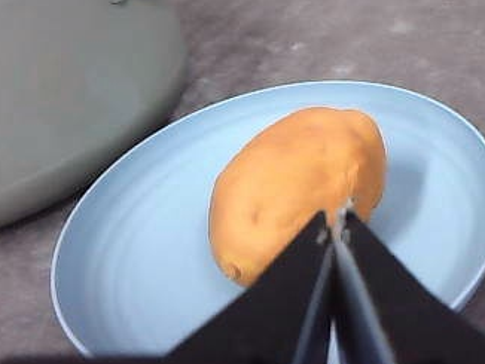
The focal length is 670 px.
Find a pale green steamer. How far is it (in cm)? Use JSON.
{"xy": [11, 101], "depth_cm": 31.2}
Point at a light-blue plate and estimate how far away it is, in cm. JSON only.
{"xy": [137, 251], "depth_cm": 31.6}
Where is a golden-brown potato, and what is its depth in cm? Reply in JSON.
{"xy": [298, 186], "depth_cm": 26.4}
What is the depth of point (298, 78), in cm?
44.8
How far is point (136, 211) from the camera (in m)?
0.34
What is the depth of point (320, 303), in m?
0.10
